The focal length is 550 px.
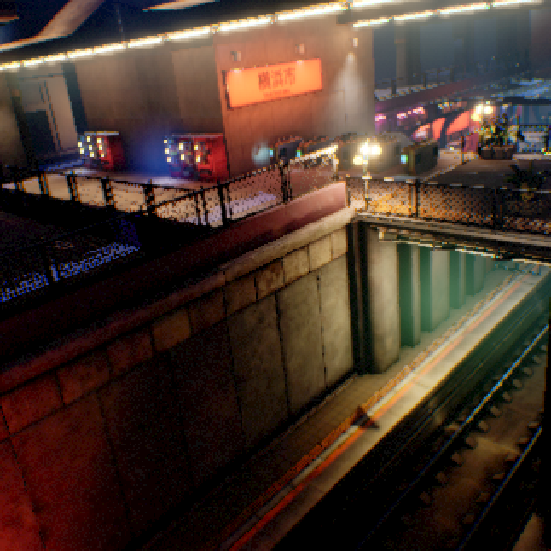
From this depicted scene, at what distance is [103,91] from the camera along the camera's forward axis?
97.6 ft

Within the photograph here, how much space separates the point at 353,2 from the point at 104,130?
21.6 metres

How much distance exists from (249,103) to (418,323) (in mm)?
12326

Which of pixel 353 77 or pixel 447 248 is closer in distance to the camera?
pixel 447 248

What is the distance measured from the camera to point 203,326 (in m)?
14.4

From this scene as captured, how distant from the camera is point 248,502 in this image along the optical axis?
15307 mm

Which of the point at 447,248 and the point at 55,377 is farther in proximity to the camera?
the point at 447,248

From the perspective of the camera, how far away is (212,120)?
24.6 m

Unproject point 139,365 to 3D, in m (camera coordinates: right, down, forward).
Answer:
(-3.30, 2.16, 13.13)

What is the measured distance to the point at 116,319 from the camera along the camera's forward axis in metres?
12.2

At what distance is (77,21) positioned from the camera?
768 inches

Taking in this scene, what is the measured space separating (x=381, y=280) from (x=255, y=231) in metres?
5.82

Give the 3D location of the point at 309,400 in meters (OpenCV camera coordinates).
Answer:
(1.13, 4.18, 18.74)

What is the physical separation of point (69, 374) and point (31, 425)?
1239mm

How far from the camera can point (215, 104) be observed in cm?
2410

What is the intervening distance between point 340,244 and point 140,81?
15.4 m

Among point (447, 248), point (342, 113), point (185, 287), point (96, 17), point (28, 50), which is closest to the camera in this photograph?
point (185, 287)

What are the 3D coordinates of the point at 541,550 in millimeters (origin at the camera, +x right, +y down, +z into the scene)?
(6147, 6341, 13191)

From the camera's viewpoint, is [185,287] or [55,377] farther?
[185,287]

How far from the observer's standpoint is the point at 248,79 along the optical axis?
80.4 ft

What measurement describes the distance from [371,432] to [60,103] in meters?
37.7

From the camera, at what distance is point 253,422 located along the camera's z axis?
1673 centimetres

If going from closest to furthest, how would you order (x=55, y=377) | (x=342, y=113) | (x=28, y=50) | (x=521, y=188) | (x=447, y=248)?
(x=55, y=377), (x=521, y=188), (x=447, y=248), (x=28, y=50), (x=342, y=113)
